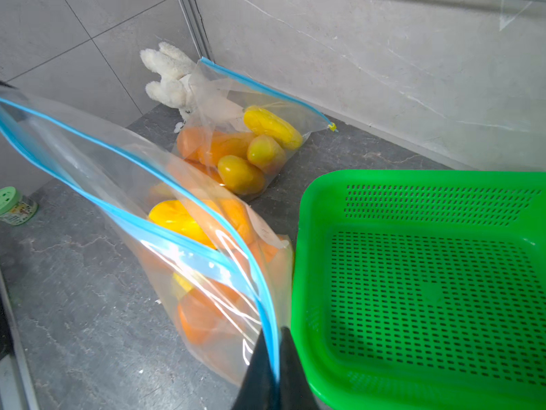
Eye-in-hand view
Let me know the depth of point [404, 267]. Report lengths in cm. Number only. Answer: 33.7
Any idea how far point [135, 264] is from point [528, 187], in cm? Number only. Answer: 60.5
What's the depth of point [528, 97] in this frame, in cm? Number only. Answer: 31.6
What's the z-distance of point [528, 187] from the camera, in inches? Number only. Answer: 11.0
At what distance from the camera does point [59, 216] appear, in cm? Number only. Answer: 52.3
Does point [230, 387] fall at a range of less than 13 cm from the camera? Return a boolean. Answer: false
